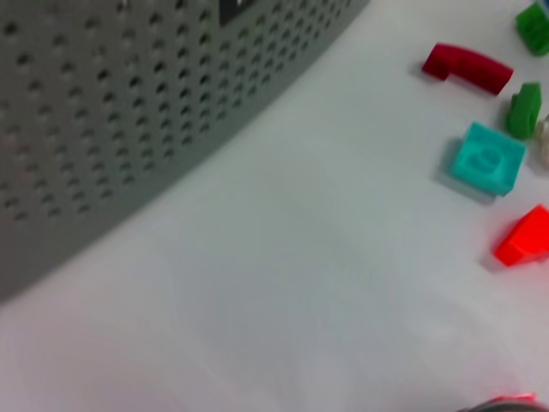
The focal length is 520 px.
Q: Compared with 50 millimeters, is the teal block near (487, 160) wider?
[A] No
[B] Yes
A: A
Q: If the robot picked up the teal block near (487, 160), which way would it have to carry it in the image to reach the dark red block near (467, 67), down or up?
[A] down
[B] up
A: B
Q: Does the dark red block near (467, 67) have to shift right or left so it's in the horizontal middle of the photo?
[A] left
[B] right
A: A
